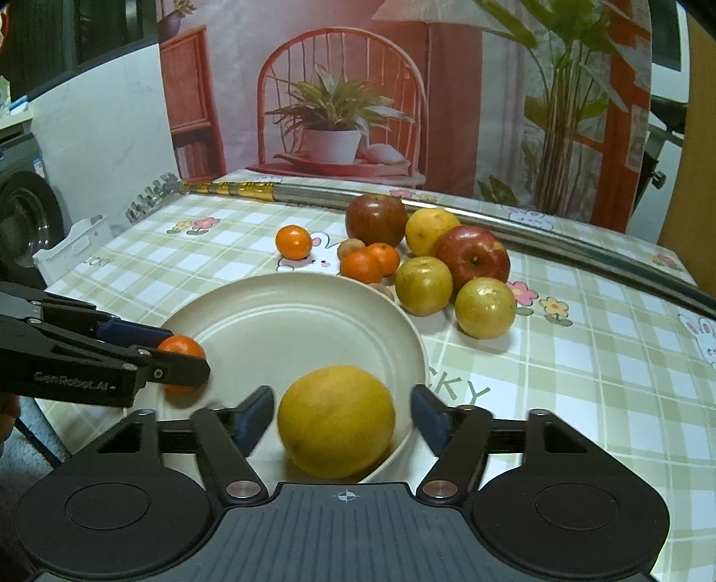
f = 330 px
Is it the case that the plate seen at 287,287 is closer to the camera than the small orange seen at 181,347?
No
What's the z-distance of the yellow citrus seen at 336,421 from the camera, in cm? Round it.
It's about 12 centimeters away.
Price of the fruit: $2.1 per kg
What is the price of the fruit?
$2.1 per kg
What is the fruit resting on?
Some is on a pale plate and the rest is on a table with a green and white checked cover.
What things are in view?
Plate, assorted fruit, black grippers, checked tablecloth, printed backdrop, washing machine
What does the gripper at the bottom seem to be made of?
It seems to be made of black plastic.
How far is the point at 189,129 from where the picture was taken, in cm? Round it.
That's 78 centimeters.
Estimate depth: the point at 599,248. [cm] Round it.
Approximately 30 centimeters.
